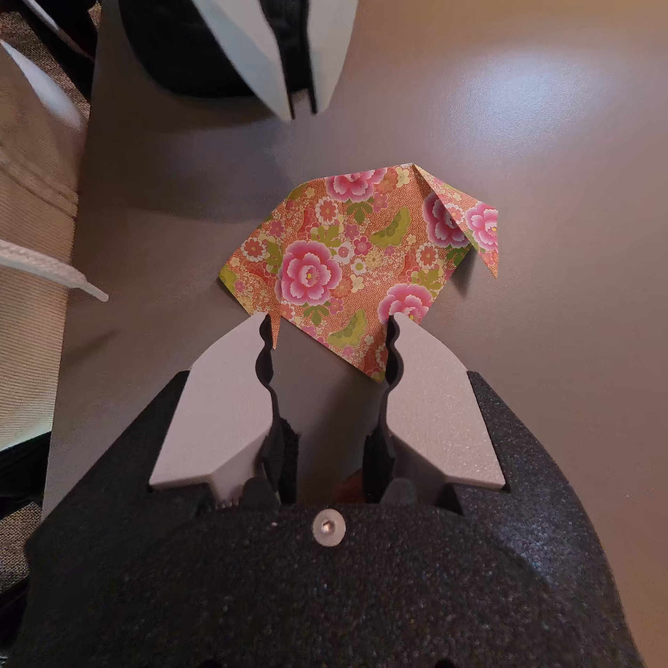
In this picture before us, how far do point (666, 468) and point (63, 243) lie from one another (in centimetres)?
32.6

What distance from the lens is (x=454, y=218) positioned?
0.14 metres

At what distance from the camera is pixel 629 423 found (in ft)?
0.46

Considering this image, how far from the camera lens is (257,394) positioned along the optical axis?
8.2 cm

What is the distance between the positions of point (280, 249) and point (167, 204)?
0.07 meters

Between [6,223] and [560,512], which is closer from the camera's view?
[560,512]

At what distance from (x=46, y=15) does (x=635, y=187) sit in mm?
457

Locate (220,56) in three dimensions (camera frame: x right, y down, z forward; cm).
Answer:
(-6.0, -14.6, 14.7)

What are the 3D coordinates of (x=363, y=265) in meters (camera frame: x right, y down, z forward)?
(0.016, -0.037, 0.149)

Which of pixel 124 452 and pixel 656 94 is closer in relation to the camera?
pixel 124 452

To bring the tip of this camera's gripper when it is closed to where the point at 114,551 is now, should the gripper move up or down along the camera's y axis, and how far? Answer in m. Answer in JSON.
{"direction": "down", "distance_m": 0.047}

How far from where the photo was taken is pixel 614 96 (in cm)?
16.3

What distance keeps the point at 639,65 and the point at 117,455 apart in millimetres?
314

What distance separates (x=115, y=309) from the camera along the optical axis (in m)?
0.15

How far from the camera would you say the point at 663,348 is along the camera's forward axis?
0.479ft

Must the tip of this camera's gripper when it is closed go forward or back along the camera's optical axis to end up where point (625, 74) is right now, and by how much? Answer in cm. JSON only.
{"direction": "forward", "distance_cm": 2.1}

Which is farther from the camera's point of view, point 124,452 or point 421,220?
point 421,220

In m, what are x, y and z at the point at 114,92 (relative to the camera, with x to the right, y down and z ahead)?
(-0.126, -0.138, 0.161)

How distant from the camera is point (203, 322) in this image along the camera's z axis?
0.479 ft

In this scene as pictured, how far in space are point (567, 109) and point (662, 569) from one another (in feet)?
0.80

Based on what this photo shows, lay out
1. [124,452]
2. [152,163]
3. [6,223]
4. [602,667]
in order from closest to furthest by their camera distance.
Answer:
[602,667] → [124,452] → [6,223] → [152,163]

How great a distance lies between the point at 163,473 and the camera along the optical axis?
6.2 centimetres

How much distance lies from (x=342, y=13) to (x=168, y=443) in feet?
0.47

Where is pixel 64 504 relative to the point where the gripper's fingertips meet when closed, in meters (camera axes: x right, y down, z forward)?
(-0.052, 0.042, -0.088)

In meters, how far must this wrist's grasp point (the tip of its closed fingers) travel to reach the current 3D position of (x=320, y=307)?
0.008

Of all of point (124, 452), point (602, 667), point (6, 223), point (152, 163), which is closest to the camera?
point (602, 667)

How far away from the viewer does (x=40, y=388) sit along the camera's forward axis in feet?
0.48
